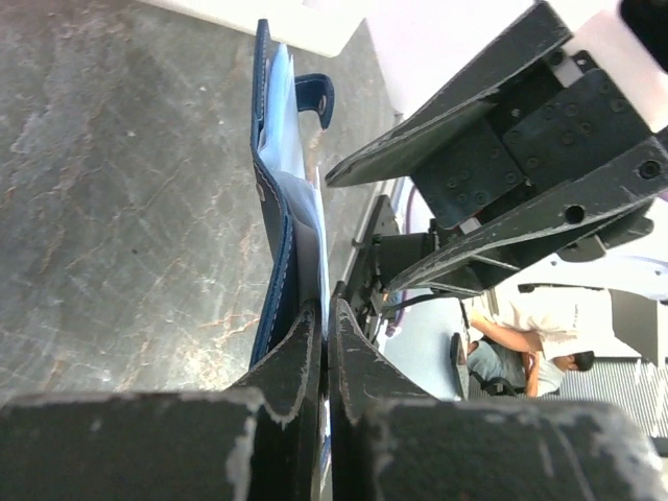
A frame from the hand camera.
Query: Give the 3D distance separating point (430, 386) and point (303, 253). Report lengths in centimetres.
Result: 64 cm
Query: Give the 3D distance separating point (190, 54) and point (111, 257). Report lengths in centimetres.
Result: 14 cm
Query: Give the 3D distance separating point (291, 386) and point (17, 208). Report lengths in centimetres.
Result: 16 cm
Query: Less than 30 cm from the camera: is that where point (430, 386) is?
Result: no
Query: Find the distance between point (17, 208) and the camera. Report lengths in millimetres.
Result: 175 mm
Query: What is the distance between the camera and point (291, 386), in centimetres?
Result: 8 cm
